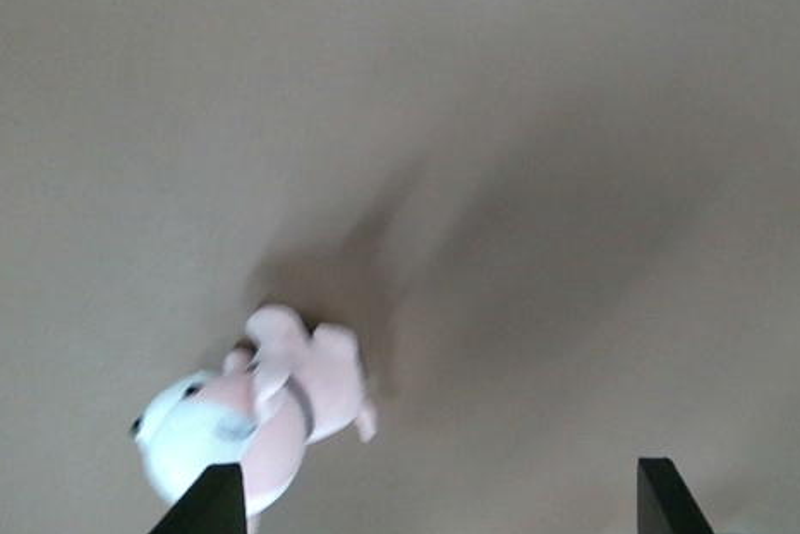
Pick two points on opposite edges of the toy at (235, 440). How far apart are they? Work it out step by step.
True size ≈ 18.8 cm
Edges: (167, 500), (354, 338)
Size in pixels = √((354 − 167)² + (500 − 338)²) = 247 px
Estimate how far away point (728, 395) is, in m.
0.644
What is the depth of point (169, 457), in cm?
43.7
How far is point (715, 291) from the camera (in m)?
0.596
